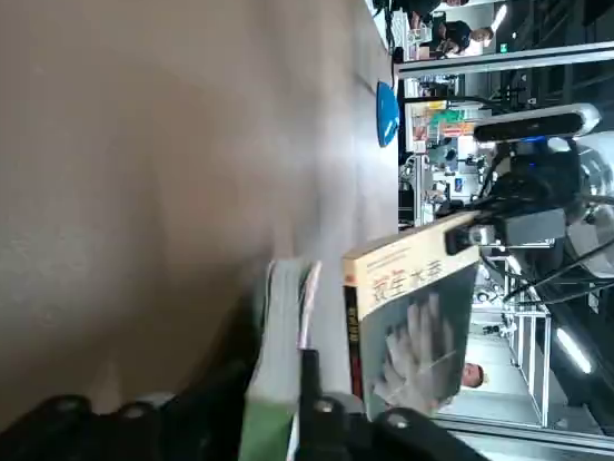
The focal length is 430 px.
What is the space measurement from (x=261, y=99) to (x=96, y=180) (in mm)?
162

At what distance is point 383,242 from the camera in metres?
0.27

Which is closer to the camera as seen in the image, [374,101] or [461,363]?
[461,363]

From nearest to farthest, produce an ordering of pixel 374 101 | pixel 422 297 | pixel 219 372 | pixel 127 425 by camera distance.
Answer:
pixel 127 425 → pixel 219 372 → pixel 422 297 → pixel 374 101

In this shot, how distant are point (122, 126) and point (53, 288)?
0.06m

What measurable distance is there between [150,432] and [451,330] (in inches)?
10.88

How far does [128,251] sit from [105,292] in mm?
18

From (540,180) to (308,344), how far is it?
0.801 ft

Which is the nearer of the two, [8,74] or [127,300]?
[8,74]

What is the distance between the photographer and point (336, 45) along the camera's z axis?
505mm

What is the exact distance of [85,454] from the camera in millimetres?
90

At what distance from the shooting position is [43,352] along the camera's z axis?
12.0 cm

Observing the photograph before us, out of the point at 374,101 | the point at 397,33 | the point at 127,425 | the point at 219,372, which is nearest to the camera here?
the point at 127,425

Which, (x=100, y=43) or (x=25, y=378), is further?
(x=100, y=43)

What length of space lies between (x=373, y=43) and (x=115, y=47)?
75.0 cm

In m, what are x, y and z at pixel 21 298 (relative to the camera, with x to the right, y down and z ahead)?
(-0.077, 0.018, 0.114)

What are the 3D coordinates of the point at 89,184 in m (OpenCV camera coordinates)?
(-0.070, -0.015, 0.137)

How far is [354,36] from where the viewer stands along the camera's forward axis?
2.049 ft

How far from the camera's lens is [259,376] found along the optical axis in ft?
0.39

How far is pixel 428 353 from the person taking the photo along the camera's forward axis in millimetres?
311

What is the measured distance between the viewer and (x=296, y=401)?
11.0cm

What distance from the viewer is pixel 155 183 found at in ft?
0.56

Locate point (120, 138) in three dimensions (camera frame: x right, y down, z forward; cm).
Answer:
(-6.6, -3.3, 15.1)
